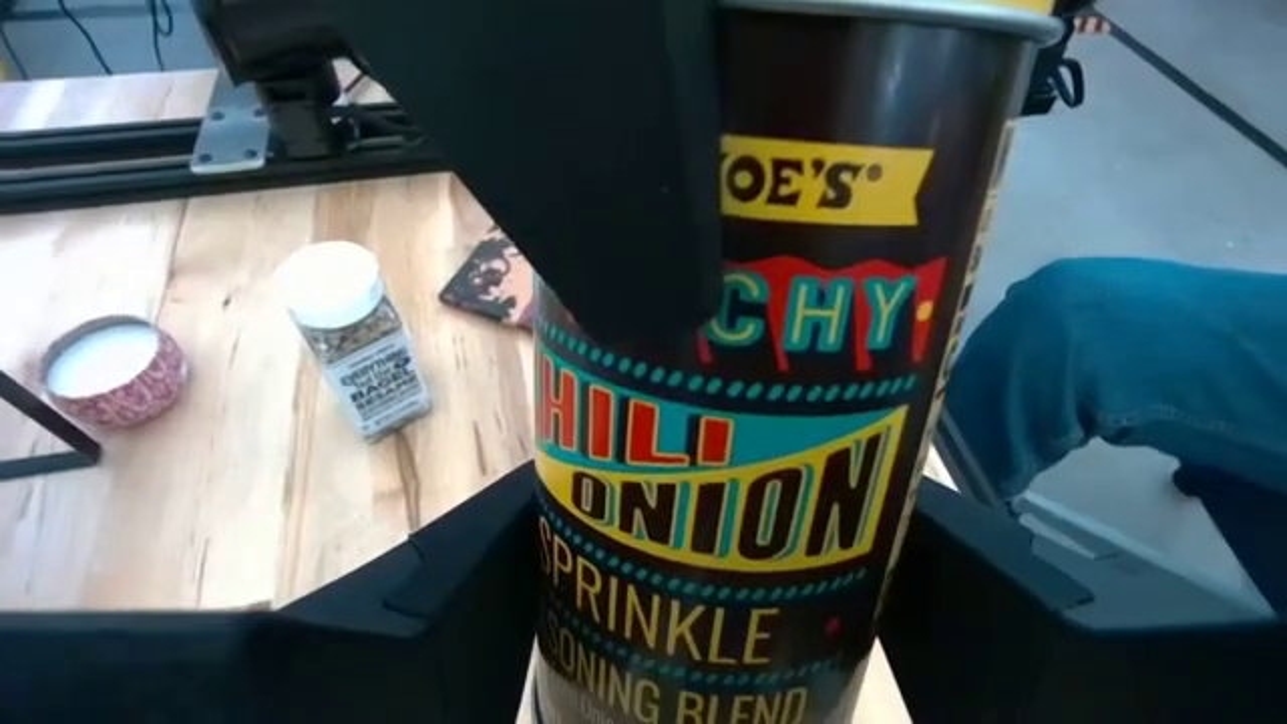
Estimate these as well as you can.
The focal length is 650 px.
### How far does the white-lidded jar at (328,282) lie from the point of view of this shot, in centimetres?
29.4 cm

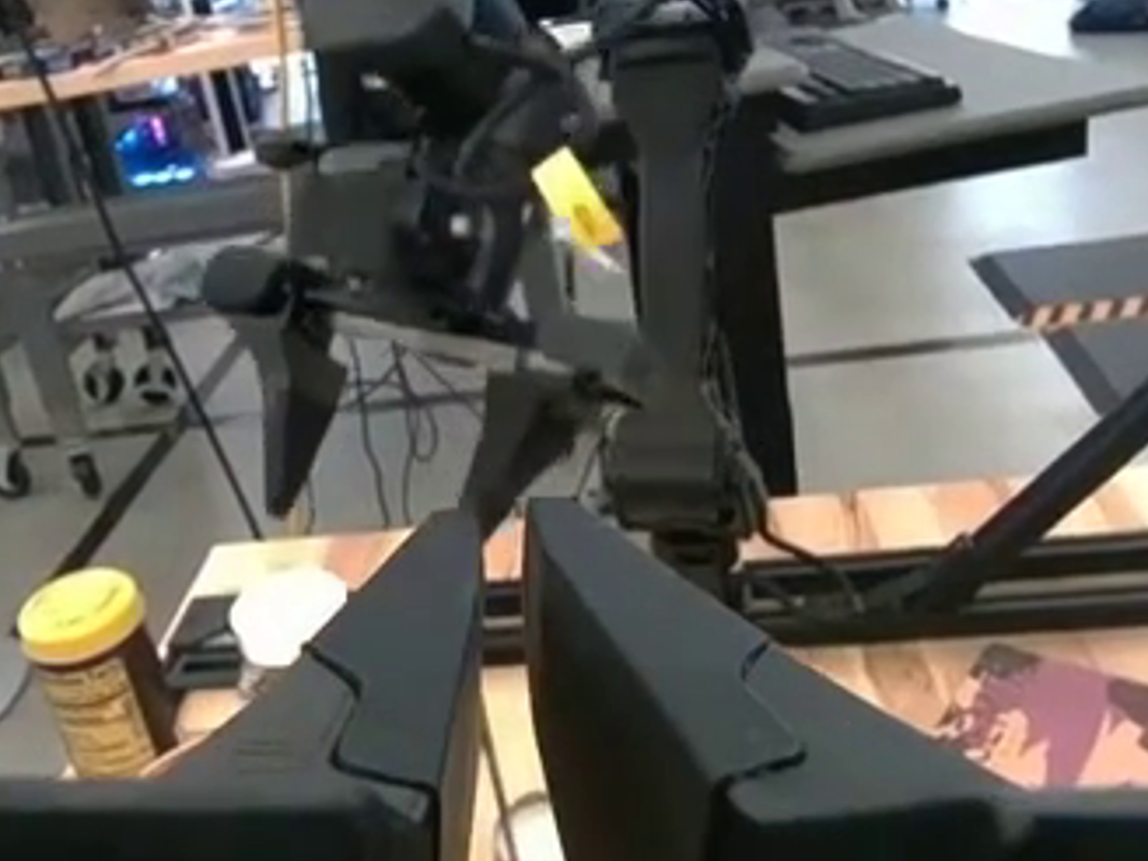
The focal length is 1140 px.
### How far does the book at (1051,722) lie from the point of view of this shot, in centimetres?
62.3 cm

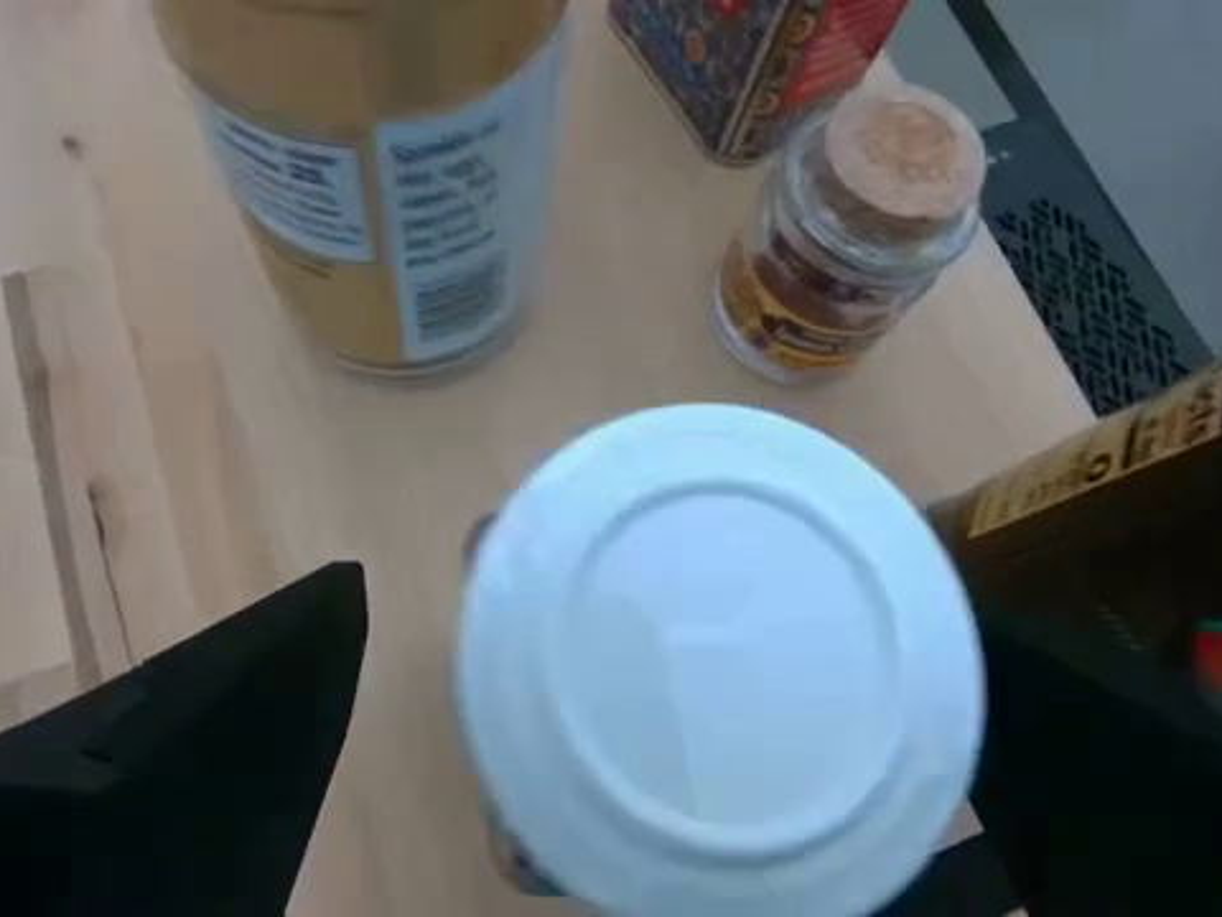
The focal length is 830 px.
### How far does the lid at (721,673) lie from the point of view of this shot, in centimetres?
6.6 cm

